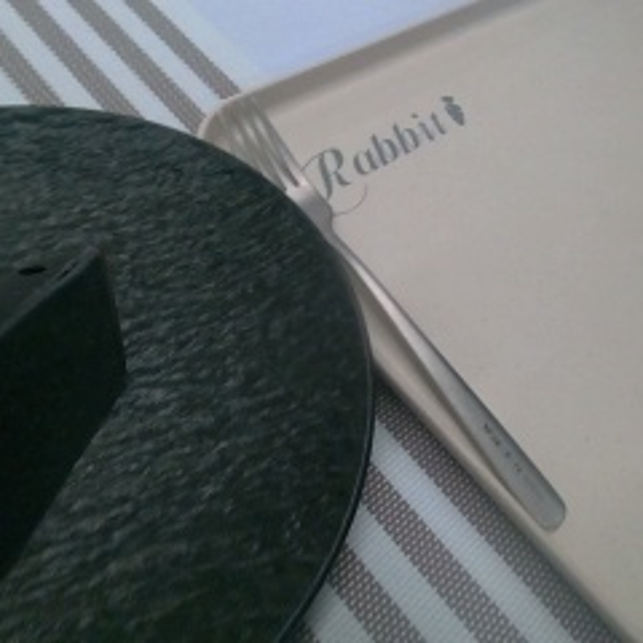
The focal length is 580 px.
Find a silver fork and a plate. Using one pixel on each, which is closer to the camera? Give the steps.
Silver fork: at (258, 146), depth ≈ 24.1 cm
Plate: at (183, 545), depth ≈ 15.0 cm
Comparison: 15.0 < 24.1
Closer to the camera: plate
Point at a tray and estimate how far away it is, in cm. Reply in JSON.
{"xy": [553, 146], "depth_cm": 27.5}
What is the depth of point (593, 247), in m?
0.247
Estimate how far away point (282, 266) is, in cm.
19.6
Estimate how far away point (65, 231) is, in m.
0.194
